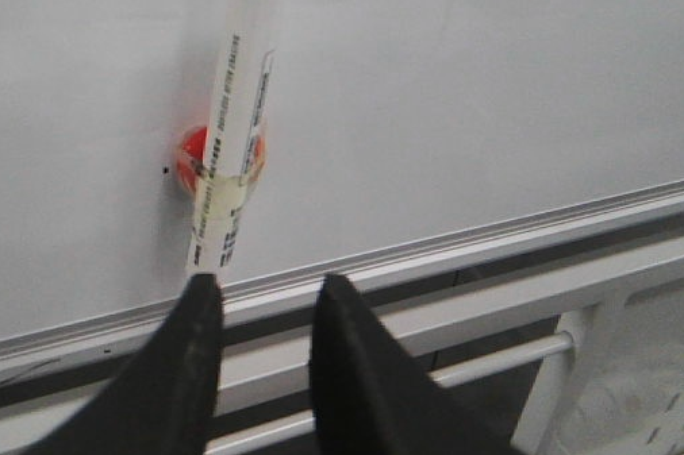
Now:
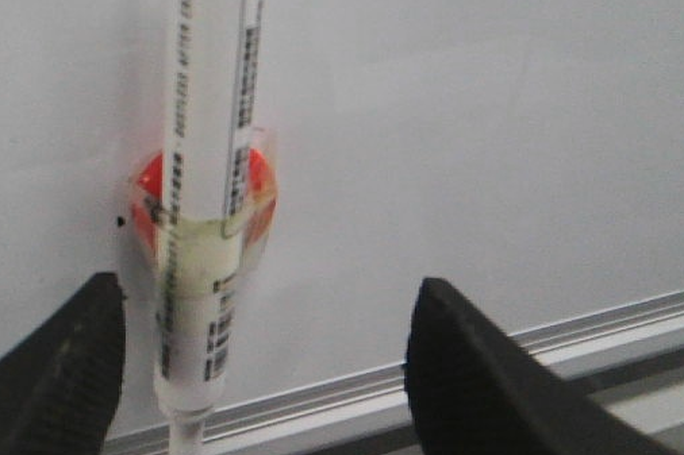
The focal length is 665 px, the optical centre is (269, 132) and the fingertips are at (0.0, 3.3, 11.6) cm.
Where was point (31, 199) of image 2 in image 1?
[117, 157]
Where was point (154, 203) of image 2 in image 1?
[198, 164]
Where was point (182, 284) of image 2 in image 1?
[213, 211]
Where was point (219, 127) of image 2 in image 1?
[243, 126]
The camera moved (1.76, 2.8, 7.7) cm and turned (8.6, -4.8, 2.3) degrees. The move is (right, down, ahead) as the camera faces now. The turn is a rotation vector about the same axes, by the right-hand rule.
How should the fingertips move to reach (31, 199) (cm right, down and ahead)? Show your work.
Match in image 1: (117, 157)
Lens distortion: small
With the camera's turn undone = (117, 157) rotated by (-8.6, 4.8, -2.3) degrees = (176, 262)
Shift in x = 176 - 31 = 145 px
Pixels from centre = 176 - 269 = -93 px
Depth = (focal length * move right - pixels from centre * move ahead) / shift = (665 * 1.76 - (-93) * 7.7) / 145 = (1170.4 - (-716.1)) / 145 = 1886.5 / 145 = 13.0 cm
Right of the camera = (x - centre x) * depth / focal length = (31 - 269) * 13.0 / 665 = -4.7 cm
Down from the camera = (y - centre y) * depth / focal length = (199 - 132) * 13.0 / 665 = 1.3 cm
From the fingertips = (right, down, depth) - fingertips = (-4.7, 1.3, 13.0) - (0.0, 3.3, 11.6) = (-4.7, -2.0, 1.4) cm
Is that point where the fingertips would close? no
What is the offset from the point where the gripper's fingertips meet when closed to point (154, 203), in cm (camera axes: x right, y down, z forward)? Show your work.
Match in image 1: (198, 164)
Lens distortion: small
With the camera's turn undone = (198, 164) rotated by (-8.6, 4.8, -2.3) degrees = (257, 267)
Shift in x = 257 - 154 = 103 px
Pixels from centre = 257 - 269 = -12 px
Depth = (focal length * move right - pixels from centre * move ahead) / shift = (665 * 1.76 - (-12) * 7.7) / 103 = (1170.4 - (-92.4)) / 103 = 1262.8 / 103 = 12.3 cm
Right of the camera = (x - centre x) * depth / focal length = (154 - 269) * 12.3 / 665 = -2.1 cm
Down from the camera = (y - centre y) * depth / focal length = (203 - 132) * 12.3 / 665 = 1.3 cm
From the fingertips = (right, down, depth) - fingertips = (-2.1, 1.3, 12.3) - (0.0, 3.3, 11.6) = (-2.1, -2.0, 0.7) cm
Is that point where the fingertips would close? maybe
